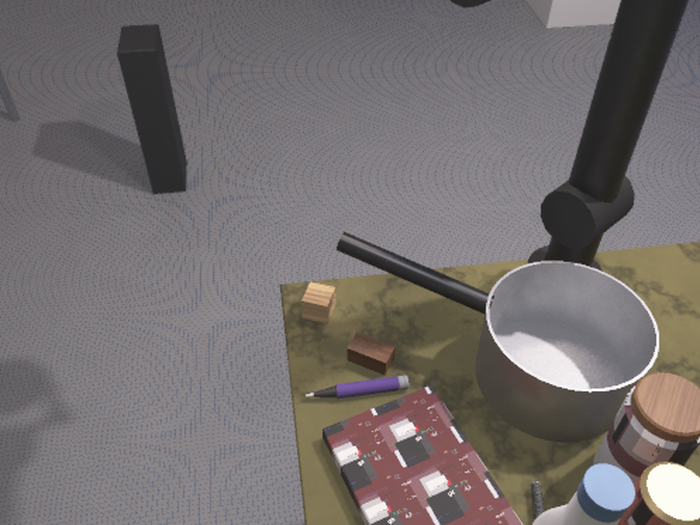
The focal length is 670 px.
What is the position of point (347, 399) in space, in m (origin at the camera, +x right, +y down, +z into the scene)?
(-0.003, 0.146, 0.716)

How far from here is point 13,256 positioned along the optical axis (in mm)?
1744

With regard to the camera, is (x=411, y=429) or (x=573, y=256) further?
(x=573, y=256)

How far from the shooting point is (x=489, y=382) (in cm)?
69.3

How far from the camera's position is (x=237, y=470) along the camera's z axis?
52.18 inches

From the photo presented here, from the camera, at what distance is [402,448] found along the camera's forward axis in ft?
2.15

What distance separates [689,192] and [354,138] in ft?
3.31

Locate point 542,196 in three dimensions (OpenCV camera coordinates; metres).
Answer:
(0.556, -0.190, 1.936)

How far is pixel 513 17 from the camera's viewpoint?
8.993ft

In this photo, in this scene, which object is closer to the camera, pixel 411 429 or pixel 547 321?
pixel 411 429

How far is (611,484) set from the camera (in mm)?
402

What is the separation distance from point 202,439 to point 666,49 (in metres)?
1.12

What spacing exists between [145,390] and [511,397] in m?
1.00

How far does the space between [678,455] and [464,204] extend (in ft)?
4.55

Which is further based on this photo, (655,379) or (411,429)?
(411,429)

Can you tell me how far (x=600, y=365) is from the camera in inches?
29.31

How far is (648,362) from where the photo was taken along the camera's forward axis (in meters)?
0.66
